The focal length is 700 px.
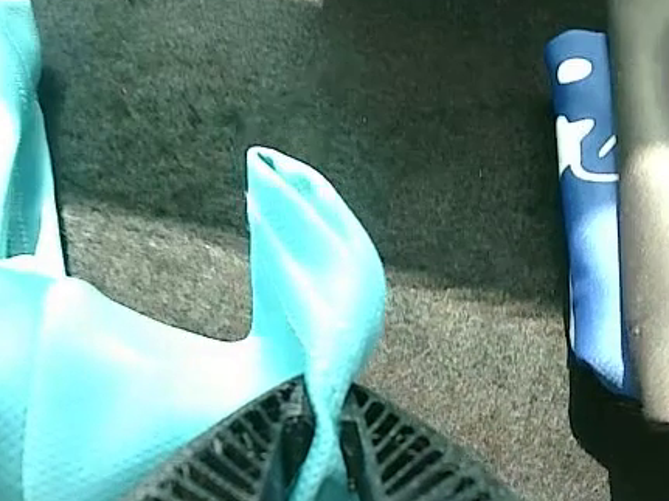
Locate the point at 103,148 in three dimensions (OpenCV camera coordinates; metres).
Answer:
(-0.086, -0.038, 0.268)

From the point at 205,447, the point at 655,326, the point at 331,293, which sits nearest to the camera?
the point at 205,447

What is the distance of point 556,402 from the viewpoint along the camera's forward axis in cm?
24.0

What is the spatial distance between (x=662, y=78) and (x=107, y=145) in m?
0.194

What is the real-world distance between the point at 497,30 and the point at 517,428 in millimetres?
160

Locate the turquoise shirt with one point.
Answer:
(51, 365)

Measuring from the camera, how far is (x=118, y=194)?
262 mm

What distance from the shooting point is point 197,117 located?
0.895ft

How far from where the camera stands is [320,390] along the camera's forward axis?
0.131 meters

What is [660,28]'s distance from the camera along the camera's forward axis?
23.4 centimetres

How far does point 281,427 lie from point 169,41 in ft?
0.683

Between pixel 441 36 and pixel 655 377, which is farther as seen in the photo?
pixel 441 36

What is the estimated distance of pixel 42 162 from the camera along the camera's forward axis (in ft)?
0.850

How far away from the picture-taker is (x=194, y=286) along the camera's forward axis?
0.821 feet

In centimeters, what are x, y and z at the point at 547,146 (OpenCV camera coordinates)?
(8.2, -4.0, 27.3)

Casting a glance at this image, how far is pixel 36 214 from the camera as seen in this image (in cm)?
25.2

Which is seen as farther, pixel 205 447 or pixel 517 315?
pixel 517 315

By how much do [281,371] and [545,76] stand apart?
0.621 ft
